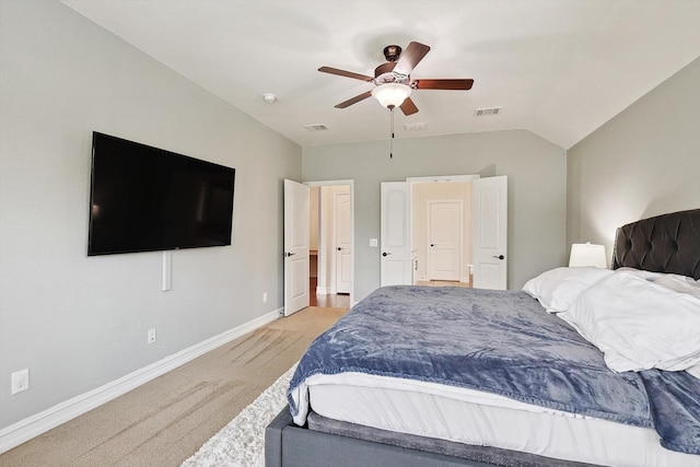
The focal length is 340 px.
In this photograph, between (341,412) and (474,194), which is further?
(474,194)

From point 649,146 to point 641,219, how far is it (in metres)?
0.57

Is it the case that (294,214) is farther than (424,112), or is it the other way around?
(294,214)

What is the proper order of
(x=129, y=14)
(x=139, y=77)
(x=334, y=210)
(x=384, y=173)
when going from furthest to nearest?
(x=334, y=210) > (x=384, y=173) > (x=139, y=77) > (x=129, y=14)

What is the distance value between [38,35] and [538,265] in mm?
5438

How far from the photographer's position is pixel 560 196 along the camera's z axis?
4.57 metres

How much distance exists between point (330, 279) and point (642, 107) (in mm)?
5393

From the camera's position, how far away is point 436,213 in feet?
27.3

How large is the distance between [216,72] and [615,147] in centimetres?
381

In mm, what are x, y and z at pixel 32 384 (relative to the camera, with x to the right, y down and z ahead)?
(-1944, 923, 2074)

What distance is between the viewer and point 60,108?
7.27 ft

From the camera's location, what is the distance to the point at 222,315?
3.77m

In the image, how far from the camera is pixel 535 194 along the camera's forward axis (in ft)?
15.3

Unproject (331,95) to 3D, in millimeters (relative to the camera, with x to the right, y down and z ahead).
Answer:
(-192, -1469, 3613)

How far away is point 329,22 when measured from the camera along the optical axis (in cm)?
238

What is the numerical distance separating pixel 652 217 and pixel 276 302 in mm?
4225

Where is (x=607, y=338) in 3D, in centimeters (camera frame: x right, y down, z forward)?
(109, 44, 143)

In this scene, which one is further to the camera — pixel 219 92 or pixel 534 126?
pixel 534 126

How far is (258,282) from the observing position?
14.7ft

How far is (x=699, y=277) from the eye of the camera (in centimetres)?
186

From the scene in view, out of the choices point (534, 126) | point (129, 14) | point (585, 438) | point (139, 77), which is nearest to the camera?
point (585, 438)

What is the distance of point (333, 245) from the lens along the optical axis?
6.95 m

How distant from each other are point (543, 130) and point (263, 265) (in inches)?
160
